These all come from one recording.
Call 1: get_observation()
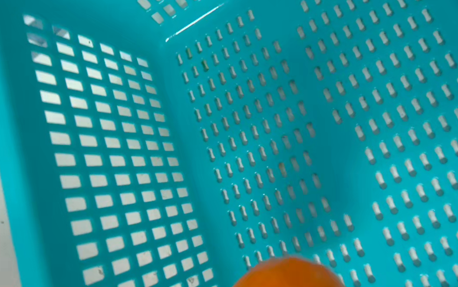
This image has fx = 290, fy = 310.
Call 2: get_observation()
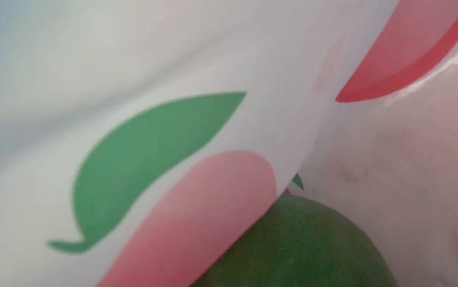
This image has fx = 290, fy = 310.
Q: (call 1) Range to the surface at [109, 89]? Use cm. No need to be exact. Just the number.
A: 19
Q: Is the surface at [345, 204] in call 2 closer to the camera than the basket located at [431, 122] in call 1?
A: yes
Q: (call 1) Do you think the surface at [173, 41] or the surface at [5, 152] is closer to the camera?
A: surface at [5, 152]
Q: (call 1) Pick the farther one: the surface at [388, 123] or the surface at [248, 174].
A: surface at [248, 174]
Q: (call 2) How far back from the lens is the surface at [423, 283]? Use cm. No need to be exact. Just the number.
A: 9
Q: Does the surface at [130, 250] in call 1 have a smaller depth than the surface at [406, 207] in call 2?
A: no
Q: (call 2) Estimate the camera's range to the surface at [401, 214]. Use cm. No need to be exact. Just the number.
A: 10
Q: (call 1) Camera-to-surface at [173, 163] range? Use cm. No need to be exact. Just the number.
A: 20
